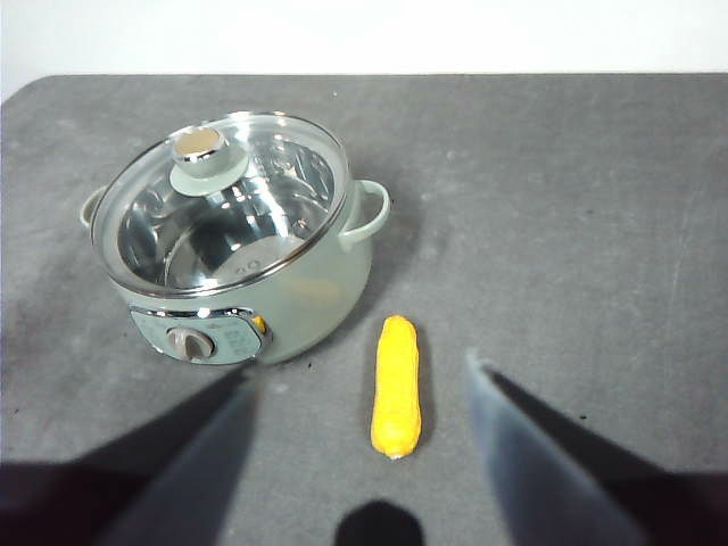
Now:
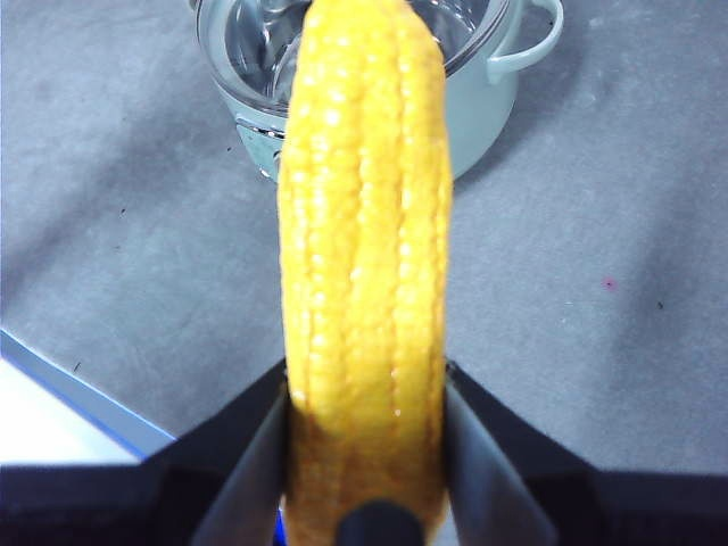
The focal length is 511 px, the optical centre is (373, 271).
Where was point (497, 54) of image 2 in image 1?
[345, 229]
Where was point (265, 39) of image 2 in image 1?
[154, 238]
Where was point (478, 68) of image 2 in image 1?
[332, 241]
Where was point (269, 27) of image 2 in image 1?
[156, 230]
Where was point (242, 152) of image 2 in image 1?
[138, 336]
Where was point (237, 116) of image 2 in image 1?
[131, 305]
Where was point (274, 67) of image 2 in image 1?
[165, 260]
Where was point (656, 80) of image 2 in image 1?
[477, 232]
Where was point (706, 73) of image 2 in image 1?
[512, 223]
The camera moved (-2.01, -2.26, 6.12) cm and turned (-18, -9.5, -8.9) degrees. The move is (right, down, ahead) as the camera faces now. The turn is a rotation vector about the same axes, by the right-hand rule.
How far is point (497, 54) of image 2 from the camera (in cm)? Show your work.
In image 1: (345, 229)
Lens distortion: small
Without the rotation = (345, 229) rotated by (18, 9.5, 8.9) degrees = (452, 59)
Shift in x = 452 - 497 = -45 px
Pixels from centre = 452 - 373 = 79 px
Depth = (focal length * move right - pixels from centre * move ahead) / shift = (511 * (-2.01) - 79 * 6.12) / (-45) = (-1027.11 - 483.48) / (-45) = -1510.59 / (-45) = 33.6 cm
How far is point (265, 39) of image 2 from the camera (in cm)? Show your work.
In image 1: (154, 238)
Lens distortion: small
Without the rotation = (154, 238) rotated by (18, 9.5, 8.9) degrees = (256, 46)
Shift in x = 256 - 265 = -9 px, too small to triangulate
Depth ~ 46.4 cm
